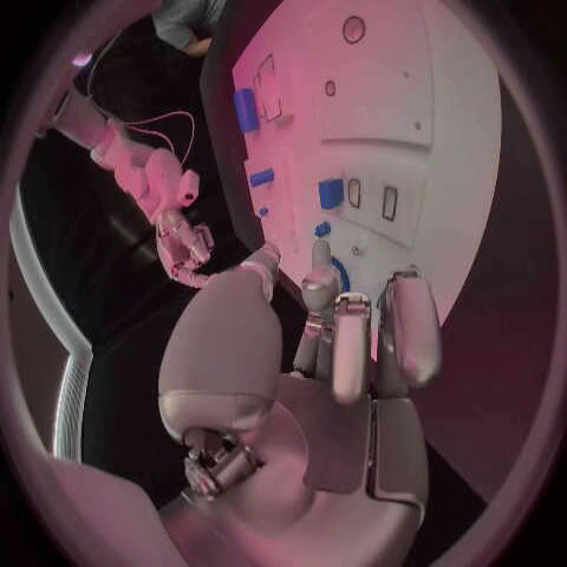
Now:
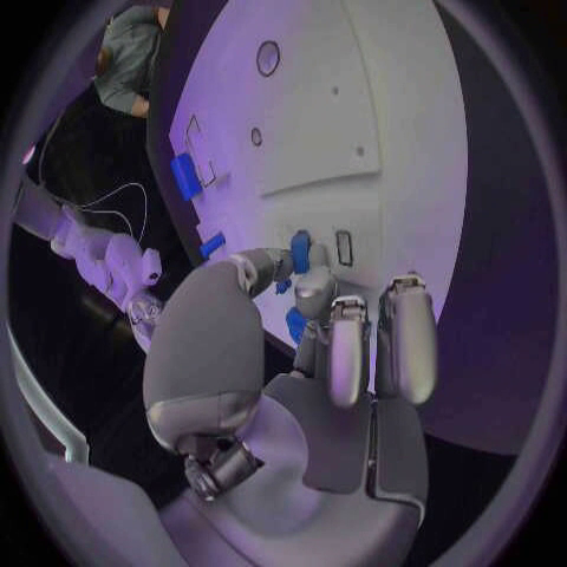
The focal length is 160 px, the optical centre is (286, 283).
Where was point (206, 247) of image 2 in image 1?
[252, 178]
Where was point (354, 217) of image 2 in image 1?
[403, 178]
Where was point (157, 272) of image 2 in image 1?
[193, 193]
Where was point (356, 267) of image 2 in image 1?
[396, 223]
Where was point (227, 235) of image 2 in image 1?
[277, 173]
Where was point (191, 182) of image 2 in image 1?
[250, 116]
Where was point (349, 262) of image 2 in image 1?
[390, 217]
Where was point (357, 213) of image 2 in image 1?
[406, 175]
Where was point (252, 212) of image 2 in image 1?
[309, 153]
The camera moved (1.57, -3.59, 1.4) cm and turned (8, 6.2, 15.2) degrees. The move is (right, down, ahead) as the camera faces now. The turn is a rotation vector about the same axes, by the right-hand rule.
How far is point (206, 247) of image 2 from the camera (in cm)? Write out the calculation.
Match in image 1: (252, 178)
Lens distortion: too large to triangulate
Estimated depth ≈ 20.6 cm
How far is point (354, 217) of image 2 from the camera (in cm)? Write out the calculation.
Match in image 1: (403, 178)
Lens distortion: too large to triangulate
Estimated depth ≈ 9.8 cm
